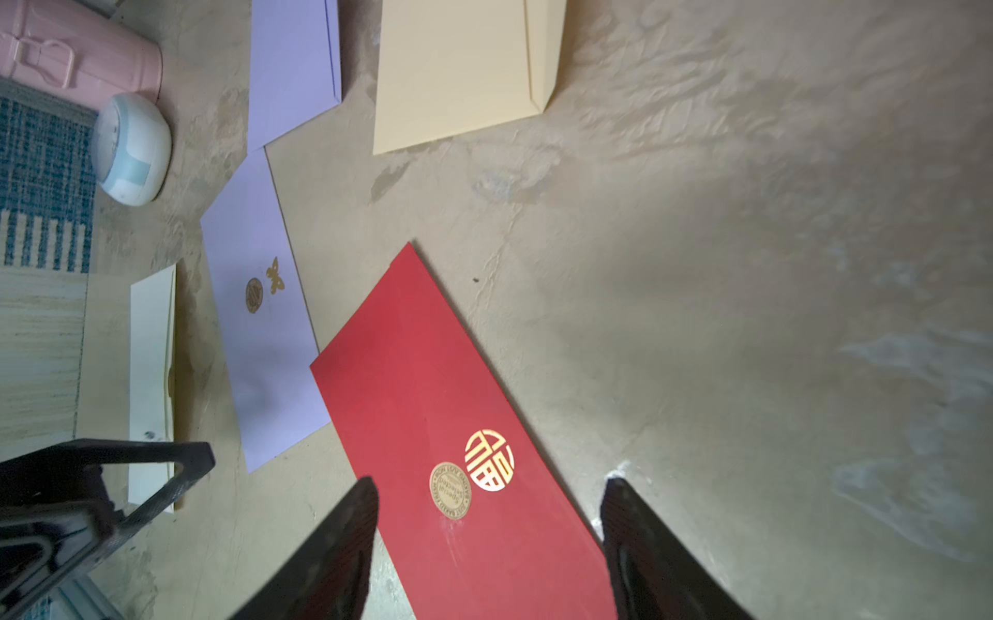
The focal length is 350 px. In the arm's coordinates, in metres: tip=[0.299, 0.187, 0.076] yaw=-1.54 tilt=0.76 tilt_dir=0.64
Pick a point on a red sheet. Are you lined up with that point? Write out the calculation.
Red sheet: pixel (411, 394)
Going straight down, the gripper lands at: (562, 454)
Error right in the picture ≈ -0.083 m
Error up in the picture ≈ 0.020 m
Picture right, in the arm's axes = (cos(yaw), sin(yaw)) = (cos(-1.54), sin(-1.54)) = (0.031, -1.000)
Picture up, in the arm's axes = (-sin(yaw), cos(yaw)) = (1.000, 0.031)
Move = error right × picture right + error up × picture up = -0.083 × (0.031, -1.000) + 0.020 × (1.000, 0.031) = (0.017, 0.084) m
New position = tip + move = (0.299, 0.187) + (0.017, 0.084) = (0.316, 0.271) m
Distance to move = √(0.017² + 0.084²) = 0.086 m
Lined up (within 0.02 m)? 0.086 ≥ 0.02, so no
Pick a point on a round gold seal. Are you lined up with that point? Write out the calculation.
Round gold seal: pixel (450, 481)
Going straight down, the gripper lands at: (562, 454)
Error right in the picture ≈ -0.059 m
Error up in the picture ≈ -0.019 m
Picture right, in the arm's axes = (cos(yaw), sin(yaw)) = (cos(-1.54), sin(-1.54)) = (0.031, -1.000)
Picture up, in the arm's axes = (-sin(yaw), cos(yaw)) = (1.000, 0.031)
Move = error right × picture right + error up × picture up = -0.059 × (0.031, -1.000) + (-0.019) × (1.000, 0.031) = (-0.021, 0.058) m
New position = tip + move = (0.299, 0.187) + (-0.021, 0.058) = (0.278, 0.245) m
Distance to move = √((-0.021)² + 0.058²) = 0.062 m
Lined up (within 0.02 m)? 0.062 ≥ 0.02, so no
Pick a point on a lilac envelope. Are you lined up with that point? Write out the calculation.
Lilac envelope: pixel (270, 345)
Going straight down, the gripper lands at: (562, 454)
Error right in the picture ≈ -0.219 m
Error up in the picture ≈ 0.047 m
Picture right, in the arm's axes = (cos(yaw), sin(yaw)) = (cos(-1.54), sin(-1.54)) = (0.031, -1.000)
Picture up, in the arm's axes = (-sin(yaw), cos(yaw)) = (1.000, 0.031)
Move = error right × picture right + error up × picture up = -0.219 × (0.031, -1.000) + 0.047 × (1.000, 0.031) = (0.040, 0.220) m
New position = tip + move = (0.299, 0.187) + (0.040, 0.220) = (0.339, 0.407) m
Distance to move = √(0.040² + 0.220²) = 0.224 m
Lined up (within 0.02 m)? 0.224 ≥ 0.02, so no
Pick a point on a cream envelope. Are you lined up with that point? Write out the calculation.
Cream envelope: pixel (467, 57)
Going straight down, the gripper lands at: (562, 454)
Error right in the picture ≈ -0.043 m
Error up in the picture ≈ 0.185 m
Picture right, in the arm's axes = (cos(yaw), sin(yaw)) = (cos(-1.54), sin(-1.54)) = (0.031, -1.000)
Picture up, in the arm's axes = (-sin(yaw), cos(yaw)) = (1.000, 0.031)
Move = error right × picture right + error up × picture up = -0.043 × (0.031, -1.000) + 0.185 × (1.000, 0.031) = (0.184, 0.049) m
New position = tip + move = (0.299, 0.187) + (0.184, 0.049) = (0.483, 0.236) m
Distance to move = √(0.184² + 0.049²) = 0.190 m
Lined up (within 0.02 m)? 0.190 ≥ 0.02, so no
